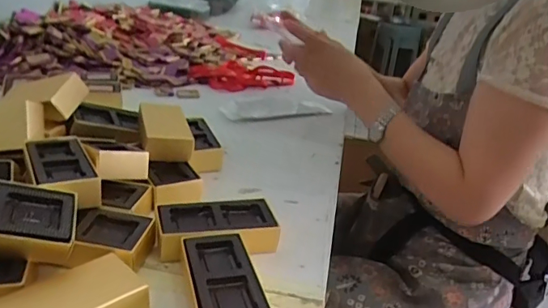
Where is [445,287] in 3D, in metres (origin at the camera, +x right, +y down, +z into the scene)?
(0.247, 0.192, 0.693)

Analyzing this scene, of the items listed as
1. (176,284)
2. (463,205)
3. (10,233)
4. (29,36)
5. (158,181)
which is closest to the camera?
(10,233)

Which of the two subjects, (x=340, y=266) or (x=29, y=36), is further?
(x=29, y=36)

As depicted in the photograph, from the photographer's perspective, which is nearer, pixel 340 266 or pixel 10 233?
pixel 10 233

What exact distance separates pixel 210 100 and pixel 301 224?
40.7cm

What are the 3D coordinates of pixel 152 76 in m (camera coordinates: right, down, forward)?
(-0.237, -0.151, 0.943)

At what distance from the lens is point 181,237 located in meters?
0.436

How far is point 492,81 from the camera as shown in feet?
1.881

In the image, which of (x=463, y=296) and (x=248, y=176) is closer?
(x=248, y=176)

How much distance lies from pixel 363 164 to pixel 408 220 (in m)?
0.178

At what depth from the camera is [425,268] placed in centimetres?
72.0

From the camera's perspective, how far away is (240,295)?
38.4 centimetres

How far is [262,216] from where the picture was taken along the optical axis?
0.489m

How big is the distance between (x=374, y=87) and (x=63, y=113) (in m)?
0.442

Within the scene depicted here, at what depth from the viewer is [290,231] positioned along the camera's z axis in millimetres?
521

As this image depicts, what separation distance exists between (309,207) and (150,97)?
419 mm

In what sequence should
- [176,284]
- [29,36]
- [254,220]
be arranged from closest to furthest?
1. [176,284]
2. [254,220]
3. [29,36]

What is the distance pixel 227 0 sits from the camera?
1.856m

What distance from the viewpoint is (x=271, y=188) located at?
1.972 feet

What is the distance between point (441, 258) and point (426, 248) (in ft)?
0.084

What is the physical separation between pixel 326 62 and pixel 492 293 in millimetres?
418

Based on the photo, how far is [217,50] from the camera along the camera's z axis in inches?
46.35

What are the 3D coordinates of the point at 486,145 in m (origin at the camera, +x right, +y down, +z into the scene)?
(0.256, -0.010, 0.580)
